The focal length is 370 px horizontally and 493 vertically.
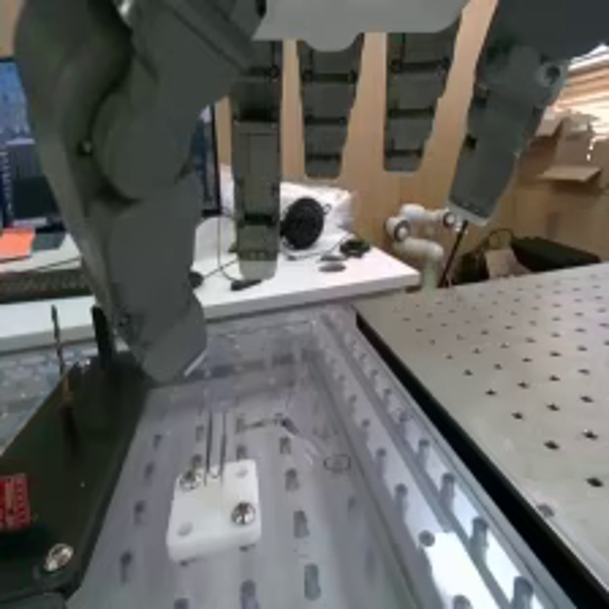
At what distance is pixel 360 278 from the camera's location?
736mm

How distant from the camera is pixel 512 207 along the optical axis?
10.152 ft

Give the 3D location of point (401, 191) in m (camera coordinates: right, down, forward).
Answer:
(0.697, -0.634, 2.805)

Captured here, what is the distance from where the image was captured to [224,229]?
1.239 m

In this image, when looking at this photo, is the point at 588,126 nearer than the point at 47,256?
No

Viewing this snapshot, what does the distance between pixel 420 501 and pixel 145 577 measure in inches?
4.83

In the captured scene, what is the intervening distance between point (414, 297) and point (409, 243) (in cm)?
231.8

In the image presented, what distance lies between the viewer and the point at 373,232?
9.013ft

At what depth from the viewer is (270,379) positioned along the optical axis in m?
0.283

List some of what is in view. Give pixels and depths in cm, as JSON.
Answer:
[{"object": "pins", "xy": [224, 441], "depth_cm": 22.3}]

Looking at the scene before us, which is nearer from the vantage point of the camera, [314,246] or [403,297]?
[403,297]

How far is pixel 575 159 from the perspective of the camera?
2577 mm

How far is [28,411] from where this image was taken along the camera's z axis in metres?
0.268

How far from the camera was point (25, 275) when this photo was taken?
34.19 inches

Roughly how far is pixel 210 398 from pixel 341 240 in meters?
0.801

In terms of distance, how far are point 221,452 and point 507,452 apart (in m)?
0.158

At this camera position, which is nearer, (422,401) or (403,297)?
(422,401)

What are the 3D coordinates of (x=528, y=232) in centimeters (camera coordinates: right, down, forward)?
(178.3, -43.2, 299.5)
